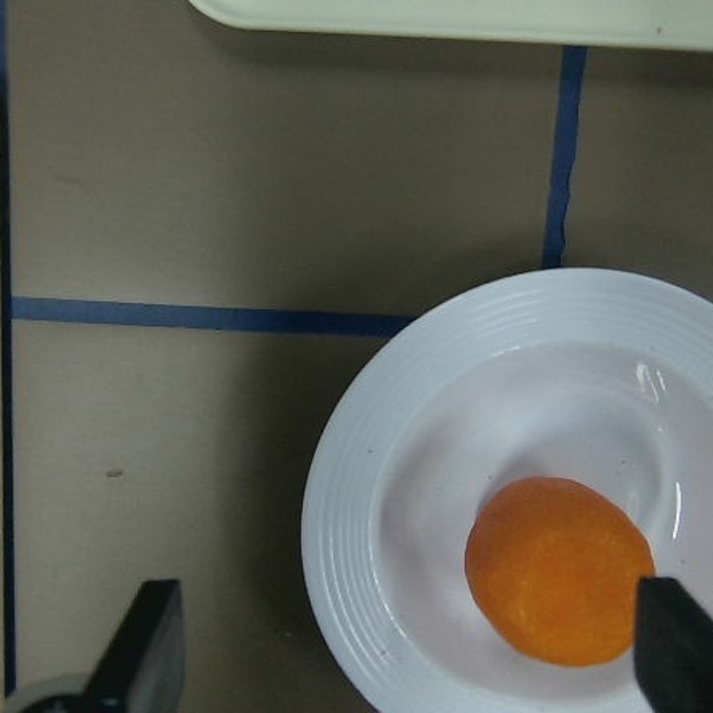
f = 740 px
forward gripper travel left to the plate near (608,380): 16.1 centimeters
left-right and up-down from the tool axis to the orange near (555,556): Right 6.5 centimeters, down 3.9 centimeters
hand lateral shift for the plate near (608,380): Right 9.9 centimeters
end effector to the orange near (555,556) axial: 11.3 centimeters
